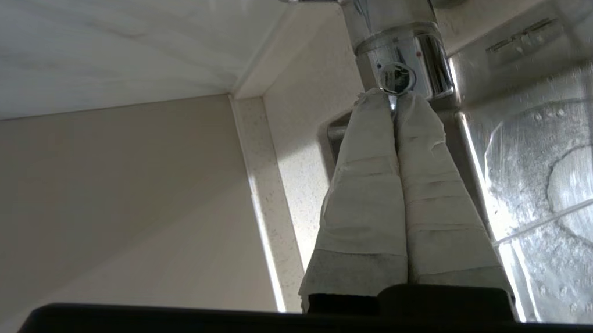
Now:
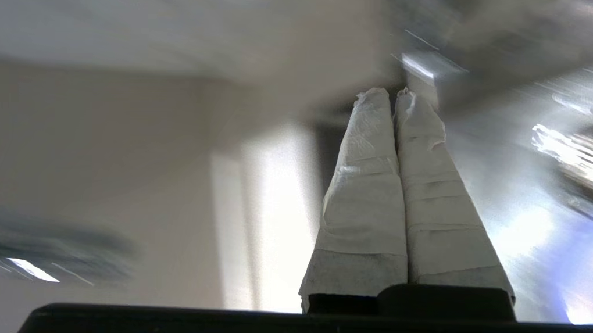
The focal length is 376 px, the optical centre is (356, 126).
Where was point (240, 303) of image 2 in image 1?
hidden
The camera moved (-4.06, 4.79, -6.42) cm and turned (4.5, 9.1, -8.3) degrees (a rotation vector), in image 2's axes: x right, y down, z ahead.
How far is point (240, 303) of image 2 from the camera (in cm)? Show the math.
Same point in image 1: hidden, so can't triangulate
Depth by eye: about 57.5 cm
